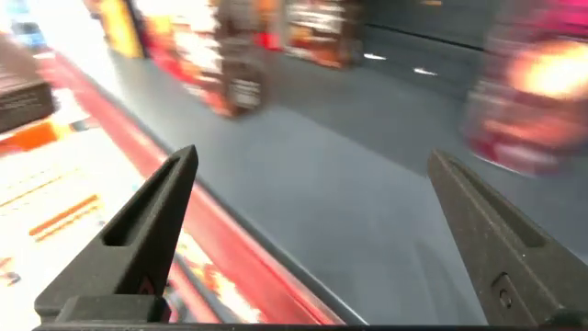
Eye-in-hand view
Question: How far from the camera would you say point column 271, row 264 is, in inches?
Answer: Point column 271, row 264 sits about 8.2 inches away.

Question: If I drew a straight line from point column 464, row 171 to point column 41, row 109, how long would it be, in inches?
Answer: Around 26.9 inches, point to point.

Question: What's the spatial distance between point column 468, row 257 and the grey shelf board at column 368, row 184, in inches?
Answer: approx 5.9 inches

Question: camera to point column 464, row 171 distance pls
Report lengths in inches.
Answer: The depth is 4.1 inches.

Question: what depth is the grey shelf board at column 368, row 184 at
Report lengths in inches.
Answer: About 9.7 inches.

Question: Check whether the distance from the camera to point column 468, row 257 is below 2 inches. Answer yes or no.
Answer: no

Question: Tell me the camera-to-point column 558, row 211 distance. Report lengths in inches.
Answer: Looks like 8.7 inches.

